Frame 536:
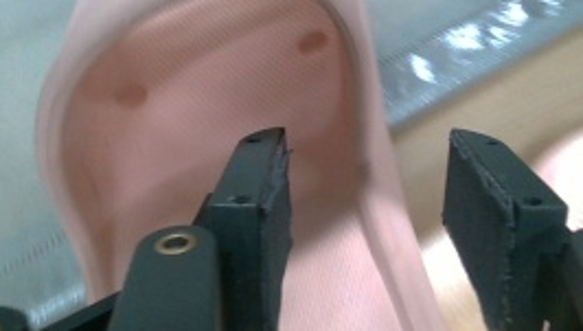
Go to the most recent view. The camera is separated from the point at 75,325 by 0.07 m.
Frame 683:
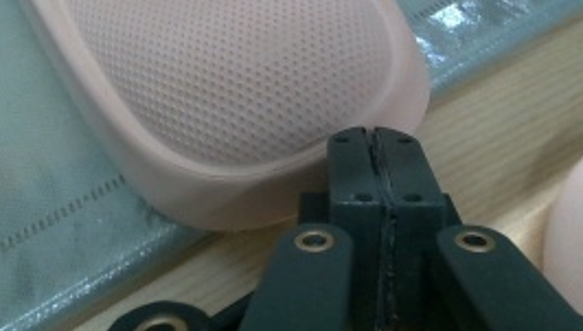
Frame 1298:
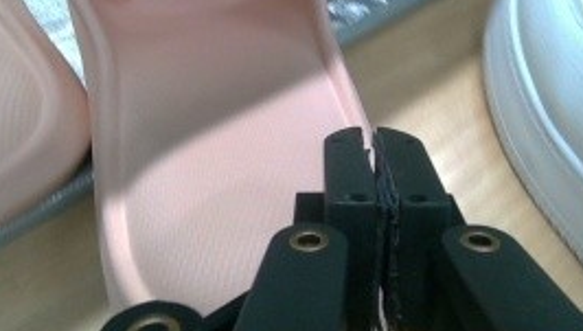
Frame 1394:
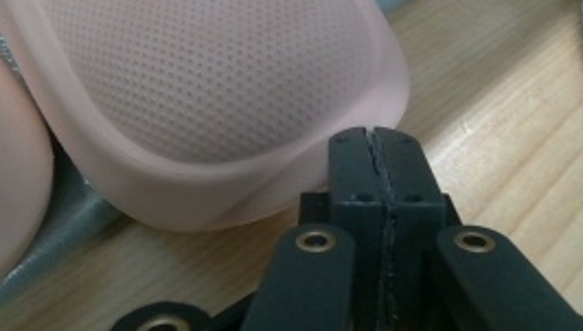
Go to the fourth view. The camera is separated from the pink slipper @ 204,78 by 0.11 m.
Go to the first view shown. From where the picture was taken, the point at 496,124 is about 0.18 m away.
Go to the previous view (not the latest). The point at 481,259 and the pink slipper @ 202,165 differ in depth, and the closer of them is the point at 481,259.
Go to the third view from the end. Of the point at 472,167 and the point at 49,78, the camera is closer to the point at 472,167.
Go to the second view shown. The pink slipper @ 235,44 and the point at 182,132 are 0.03 m apart.
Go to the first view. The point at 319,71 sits 0.15 m from the camera.
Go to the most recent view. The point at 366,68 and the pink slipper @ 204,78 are 0.04 m apart.
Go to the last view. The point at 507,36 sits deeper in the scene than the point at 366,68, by 0.06 m.
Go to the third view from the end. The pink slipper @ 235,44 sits 0.12 m from the camera.
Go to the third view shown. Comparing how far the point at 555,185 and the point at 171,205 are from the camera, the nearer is the point at 171,205.
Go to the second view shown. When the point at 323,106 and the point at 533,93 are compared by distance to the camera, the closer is the point at 323,106.
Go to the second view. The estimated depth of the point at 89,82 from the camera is 0.12 m.
